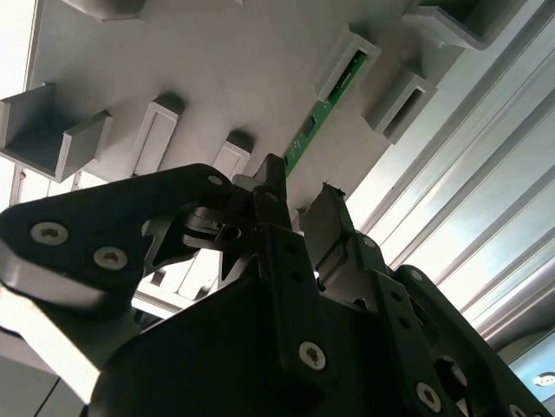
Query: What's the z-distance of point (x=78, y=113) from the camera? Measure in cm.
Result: Maybe 21.1 cm.
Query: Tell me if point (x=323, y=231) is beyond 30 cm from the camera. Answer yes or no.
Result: no
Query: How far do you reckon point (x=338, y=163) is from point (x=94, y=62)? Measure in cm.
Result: approx 15.6 cm
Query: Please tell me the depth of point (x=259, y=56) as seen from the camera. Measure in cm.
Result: Point (x=259, y=56) sits about 18.9 cm away.
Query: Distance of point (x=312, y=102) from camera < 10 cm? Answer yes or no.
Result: no
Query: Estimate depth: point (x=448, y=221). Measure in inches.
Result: That's 9.6 in.
